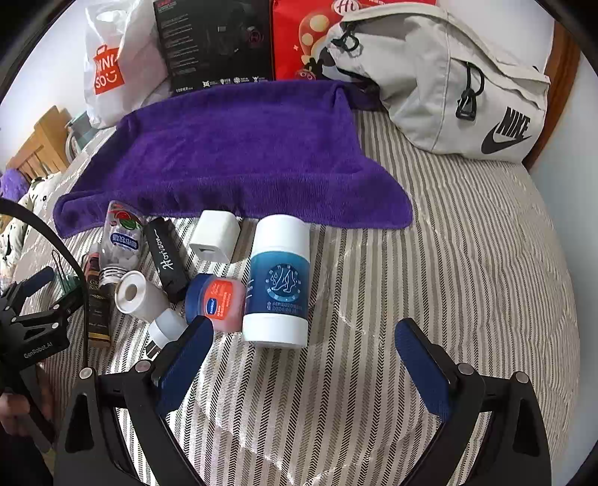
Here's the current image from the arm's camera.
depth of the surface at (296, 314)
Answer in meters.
approximately 0.112 m
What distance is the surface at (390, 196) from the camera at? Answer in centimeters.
approximately 16.1 cm
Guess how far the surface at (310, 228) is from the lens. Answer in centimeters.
approximately 17.1 cm
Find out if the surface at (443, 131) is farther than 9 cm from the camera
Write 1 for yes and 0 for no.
1
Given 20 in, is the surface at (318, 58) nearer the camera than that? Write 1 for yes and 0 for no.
1
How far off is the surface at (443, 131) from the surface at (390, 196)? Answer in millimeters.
approximately 127 mm
